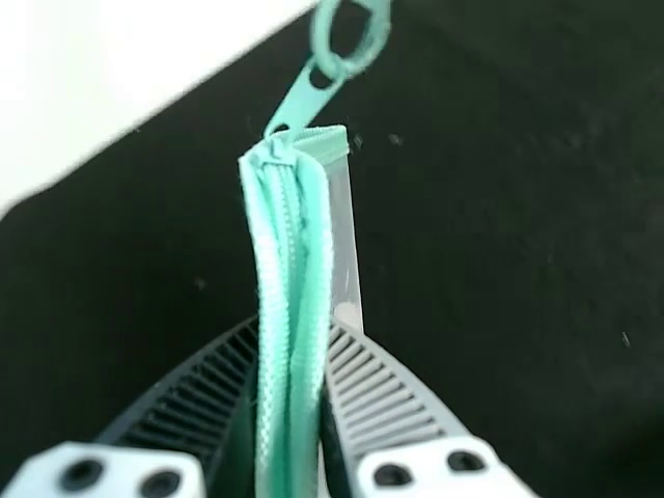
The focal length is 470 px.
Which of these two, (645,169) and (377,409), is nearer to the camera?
(377,409)

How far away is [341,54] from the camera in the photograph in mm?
421

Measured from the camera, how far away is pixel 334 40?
1.406ft

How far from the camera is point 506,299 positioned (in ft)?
1.01

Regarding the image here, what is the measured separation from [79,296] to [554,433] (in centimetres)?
35.6

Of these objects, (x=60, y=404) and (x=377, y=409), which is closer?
(x=377, y=409)

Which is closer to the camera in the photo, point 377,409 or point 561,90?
point 377,409

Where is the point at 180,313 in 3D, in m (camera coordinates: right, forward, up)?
(-0.108, 0.360, -0.054)

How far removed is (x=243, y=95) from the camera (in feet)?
1.41

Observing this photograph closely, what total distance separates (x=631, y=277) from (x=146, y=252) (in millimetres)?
350

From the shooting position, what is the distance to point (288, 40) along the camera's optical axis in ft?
1.46

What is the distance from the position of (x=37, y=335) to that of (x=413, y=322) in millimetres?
296

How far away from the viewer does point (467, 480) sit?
0.07 m

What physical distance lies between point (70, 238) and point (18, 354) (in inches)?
4.00

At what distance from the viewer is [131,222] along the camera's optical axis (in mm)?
403

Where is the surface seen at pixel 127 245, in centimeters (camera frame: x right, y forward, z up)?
(-16.2, 39.4, -0.2)

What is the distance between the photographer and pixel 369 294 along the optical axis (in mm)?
330
